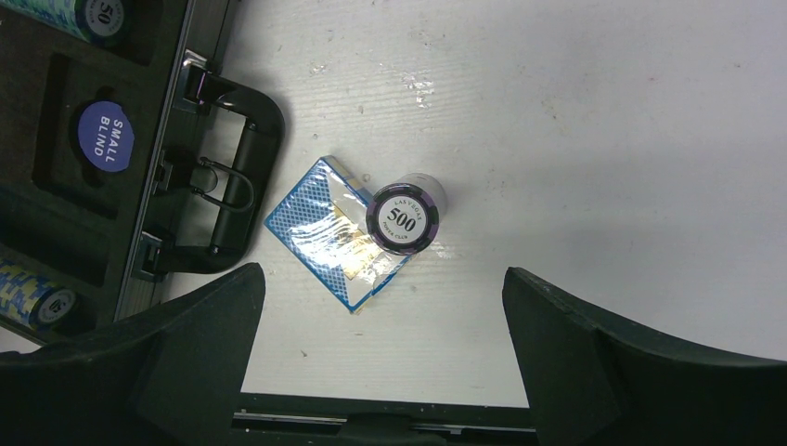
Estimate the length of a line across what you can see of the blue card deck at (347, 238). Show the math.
Real span ~ 9.1 cm
Endpoints: (295, 186), (389, 281)
Apparent span = sqrt((389 - 295)**2 + (281 - 186)**2) = 134 px
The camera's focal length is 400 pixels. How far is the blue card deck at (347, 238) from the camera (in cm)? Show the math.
Distance = focal length * real span / apparent span = 400 * 9.1 / 134 = 27.2 cm
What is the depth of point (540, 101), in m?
0.257
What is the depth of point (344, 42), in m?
0.270
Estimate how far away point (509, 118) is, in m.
0.262
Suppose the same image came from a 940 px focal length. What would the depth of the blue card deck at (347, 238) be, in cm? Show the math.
Distance = focal length * real span / apparent span = 940 * 9.1 / 134 = 63.8 cm
